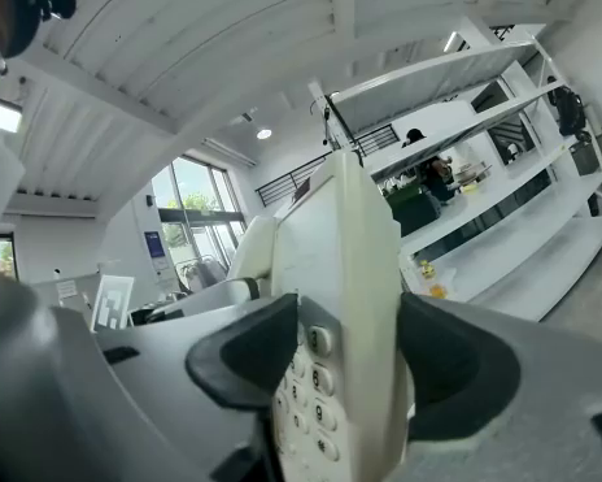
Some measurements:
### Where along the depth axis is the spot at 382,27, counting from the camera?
1.07 m

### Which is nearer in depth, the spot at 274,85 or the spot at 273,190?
the spot at 274,85

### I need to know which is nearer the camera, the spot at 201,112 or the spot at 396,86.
the spot at 396,86

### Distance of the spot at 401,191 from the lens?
1.01 m

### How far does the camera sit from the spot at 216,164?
6.41 m

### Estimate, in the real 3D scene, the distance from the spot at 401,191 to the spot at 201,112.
1.95 m

